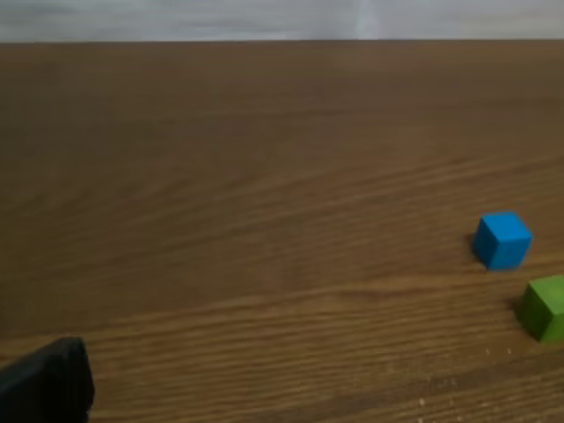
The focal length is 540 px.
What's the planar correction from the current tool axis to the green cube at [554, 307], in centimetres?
11 centimeters to the right and 13 centimeters down
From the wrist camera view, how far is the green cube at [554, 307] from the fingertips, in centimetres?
roughly 25 centimeters
